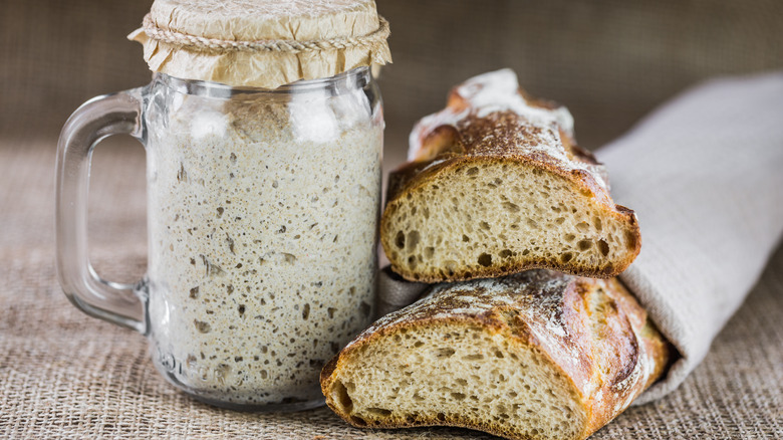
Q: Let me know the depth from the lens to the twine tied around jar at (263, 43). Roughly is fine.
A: around 0.45 m
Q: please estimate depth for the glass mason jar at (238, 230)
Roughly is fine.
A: around 0.47 m
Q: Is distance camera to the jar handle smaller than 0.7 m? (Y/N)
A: Y
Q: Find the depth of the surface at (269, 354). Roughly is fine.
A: around 0.49 m
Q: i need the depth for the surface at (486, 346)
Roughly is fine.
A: around 0.46 m
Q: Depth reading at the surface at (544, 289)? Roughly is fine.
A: around 0.49 m
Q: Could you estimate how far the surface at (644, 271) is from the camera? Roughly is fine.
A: around 0.53 m
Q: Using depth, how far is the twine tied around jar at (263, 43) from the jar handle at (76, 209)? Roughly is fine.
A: around 0.11 m
